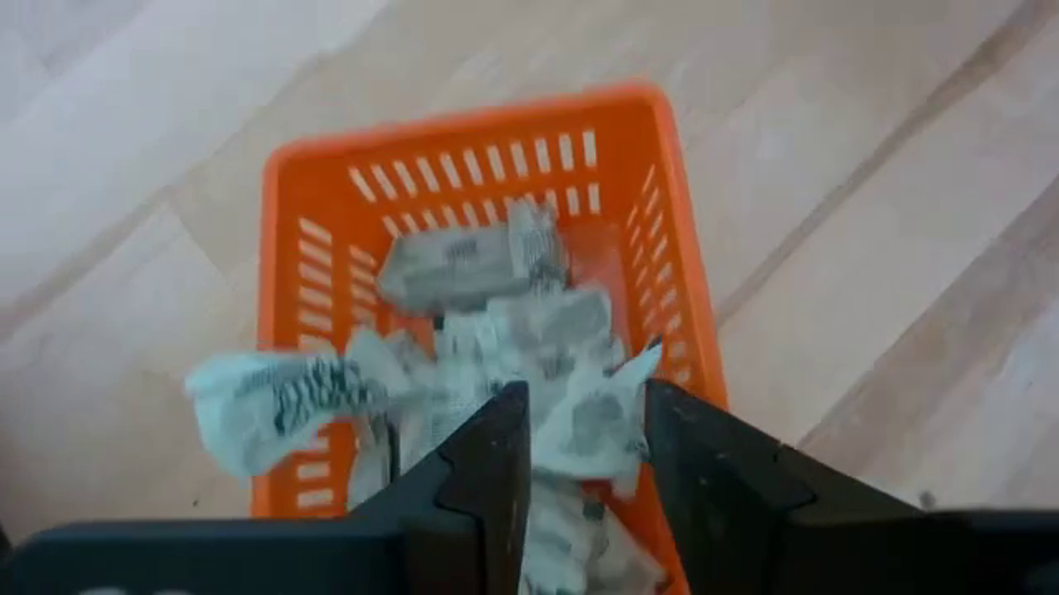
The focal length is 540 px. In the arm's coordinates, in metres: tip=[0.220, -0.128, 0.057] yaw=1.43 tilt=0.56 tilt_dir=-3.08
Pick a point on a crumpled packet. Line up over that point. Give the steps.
Crumpled packet: at (579, 414)
Where the gripper would land: (589, 400)
Gap right in the picture ≈ -0.003 m
Gap up in the picture ≈ -0.003 m
Picture right, in the arm's axes = (cos(yaw), sin(yaw)) = (cos(1.43), sin(1.43)) = (0.140, 0.990)
Picture up, in the arm's axes = (-sin(yaw), cos(yaw)) = (-0.990, 0.140)
Move = gap right × picture right + gap up × picture up = -0.003 × (0.140, 0.990) + (-0.003) × (-0.990, 0.140) = (0.003, -0.003) m
New position = tip + move = (0.220, -0.128) + (0.003, -0.003) = (0.223, -0.131) m
Length of the move = √(0.003² + (-0.003)²) = 0.004 m
Already lined up (within 0.02 m)? 0.004 < 0.02, so yes
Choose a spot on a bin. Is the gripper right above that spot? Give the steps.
Bin: at (652, 265)
Where the gripper would land: (589, 400)
Gap right in the picture ≈ 0.019 m
Gap up in the picture ≈ 0.039 m
Picture right, in the arm's axes = (cos(yaw), sin(yaw)) = (cos(1.43), sin(1.43)) = (0.140, 0.990)
Picture up, in the arm's axes = (-sin(yaw), cos(yaw)) = (-0.990, 0.140)
Move = gap right × picture right + gap up × picture up = 0.019 × (0.140, 0.990) + 0.039 × (-0.990, 0.140) = (-0.036, 0.024) m
New position = tip + move = (0.220, -0.128) + (-0.036, 0.024) = (0.184, -0.104) m
Length of the move = √((-0.036)² + 0.024²) = 0.043 m
Lined up (within 0.02 m)? 0.043 ≥ 0.02, so no
